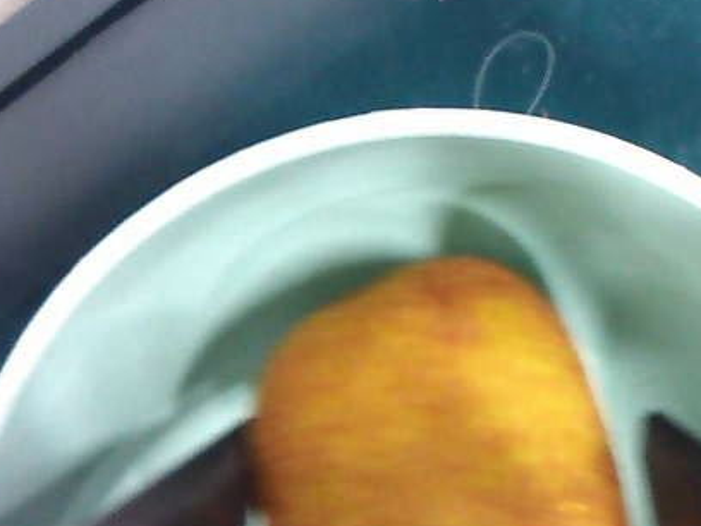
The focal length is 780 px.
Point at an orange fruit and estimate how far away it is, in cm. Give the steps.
Position in the image: (442, 499)
Edges: (270, 521), (603, 437)
Span in the image = sqrt((603 - 270)^2 + (521 - 437)^2) = 343 px
Actual span ≈ 4.8 cm
Distance from the camera = focal length * actual span / span in the image = 780 * 4.8 / 343 = 10.9 cm
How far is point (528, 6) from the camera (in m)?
0.152
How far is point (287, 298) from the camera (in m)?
0.141
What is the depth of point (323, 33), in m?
0.152
